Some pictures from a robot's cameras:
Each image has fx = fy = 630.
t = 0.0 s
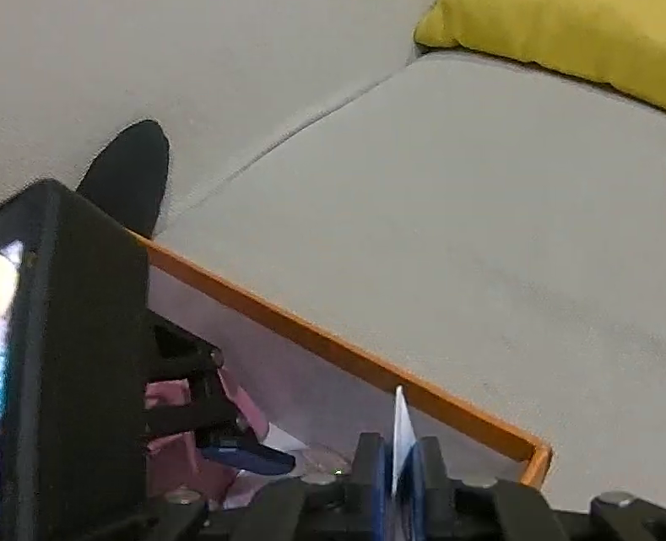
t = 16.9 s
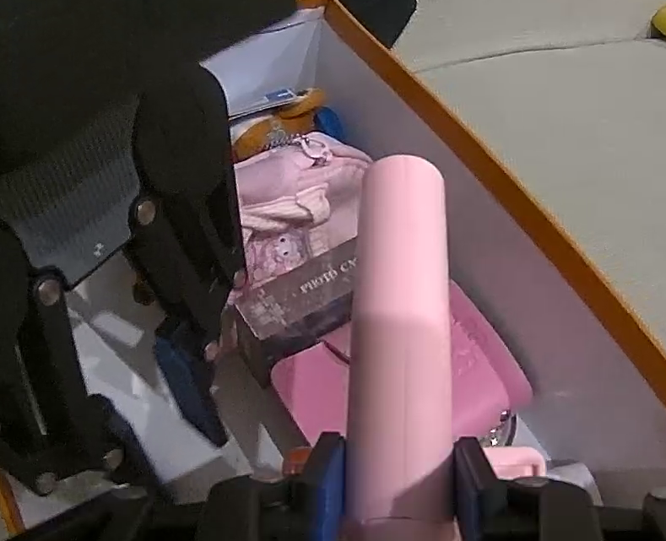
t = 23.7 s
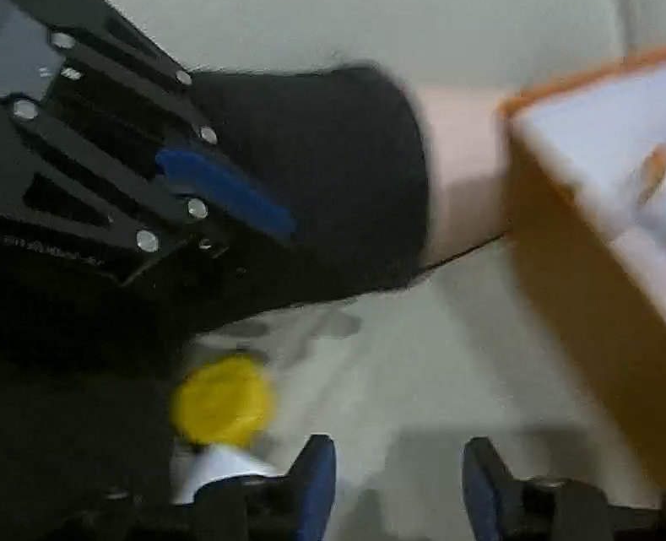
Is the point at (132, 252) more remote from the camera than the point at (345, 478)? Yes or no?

No.

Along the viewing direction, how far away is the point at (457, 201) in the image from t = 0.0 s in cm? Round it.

I'd say 43 centimetres.

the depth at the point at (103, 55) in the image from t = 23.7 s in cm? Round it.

It's 18 centimetres away.

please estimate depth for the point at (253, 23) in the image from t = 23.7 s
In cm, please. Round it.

35 centimetres or so.

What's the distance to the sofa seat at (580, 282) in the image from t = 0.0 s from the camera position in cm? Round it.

The depth is 36 centimetres.

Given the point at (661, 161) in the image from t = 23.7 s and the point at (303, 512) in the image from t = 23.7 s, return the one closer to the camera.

The point at (303, 512) in the image from t = 23.7 s is closest.

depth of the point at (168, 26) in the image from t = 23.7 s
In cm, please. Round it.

Somewhere near 35 centimetres.

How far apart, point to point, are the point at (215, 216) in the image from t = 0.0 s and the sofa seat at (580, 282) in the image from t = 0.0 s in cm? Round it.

27 centimetres or so.

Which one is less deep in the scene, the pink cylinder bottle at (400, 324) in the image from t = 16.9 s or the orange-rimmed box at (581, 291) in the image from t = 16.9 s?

The pink cylinder bottle is in front.

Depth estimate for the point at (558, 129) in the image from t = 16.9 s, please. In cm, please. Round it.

Roughly 43 centimetres from the viewpoint.

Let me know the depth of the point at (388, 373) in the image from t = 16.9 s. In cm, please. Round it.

Roughly 13 centimetres.

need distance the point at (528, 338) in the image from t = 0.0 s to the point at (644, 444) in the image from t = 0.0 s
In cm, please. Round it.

~9 centimetres

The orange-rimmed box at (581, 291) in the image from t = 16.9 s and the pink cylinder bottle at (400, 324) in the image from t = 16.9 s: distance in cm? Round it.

9 centimetres

